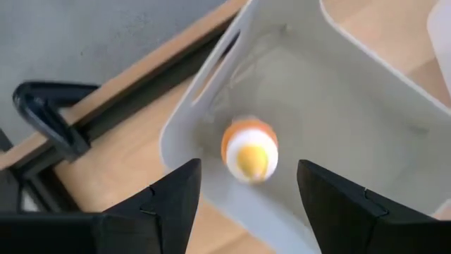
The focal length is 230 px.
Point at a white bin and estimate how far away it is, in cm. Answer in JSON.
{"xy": [357, 121], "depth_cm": 20.4}
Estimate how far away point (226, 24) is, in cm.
19.0
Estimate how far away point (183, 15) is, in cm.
98.7
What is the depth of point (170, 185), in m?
0.075
